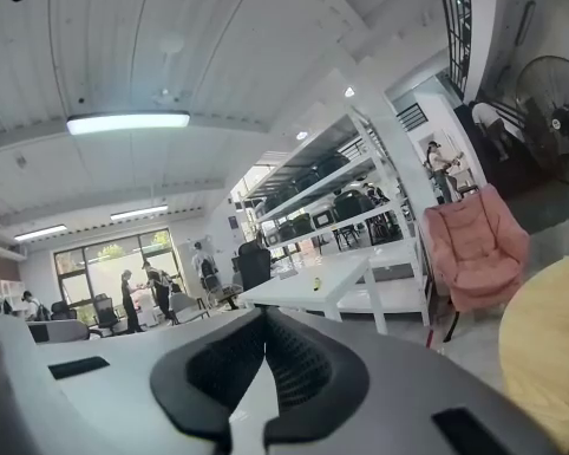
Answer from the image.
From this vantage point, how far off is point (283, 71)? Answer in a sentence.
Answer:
The camera is separated from point (283, 71) by 1.92 meters.
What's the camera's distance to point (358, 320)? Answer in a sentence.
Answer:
The picture puts point (358, 320) at a depth of 1.91 meters.
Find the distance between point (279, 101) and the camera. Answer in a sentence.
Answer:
The distance between the lens and point (279, 101) is 2.47 meters.
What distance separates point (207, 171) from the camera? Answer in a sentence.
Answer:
Point (207, 171) has a depth from the camera of 3.80 meters.
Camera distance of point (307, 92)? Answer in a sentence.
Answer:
The distance from the camera to point (307, 92) is 2.17 meters.
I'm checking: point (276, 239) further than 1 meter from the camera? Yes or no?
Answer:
Yes.
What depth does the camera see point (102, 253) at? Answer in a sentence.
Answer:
Point (102, 253) has a depth from the camera of 3.67 meters.
